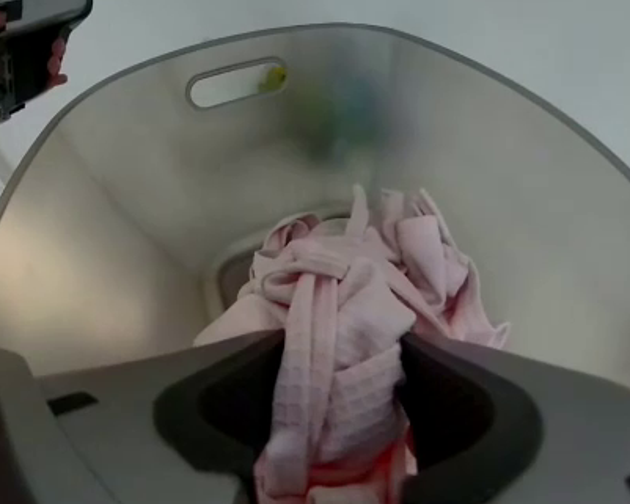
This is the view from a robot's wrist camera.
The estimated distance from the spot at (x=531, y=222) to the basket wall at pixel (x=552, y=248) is 22 millimetres.
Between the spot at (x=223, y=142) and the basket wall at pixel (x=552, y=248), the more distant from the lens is the spot at (x=223, y=142).
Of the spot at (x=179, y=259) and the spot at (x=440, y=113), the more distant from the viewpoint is the spot at (x=179, y=259).
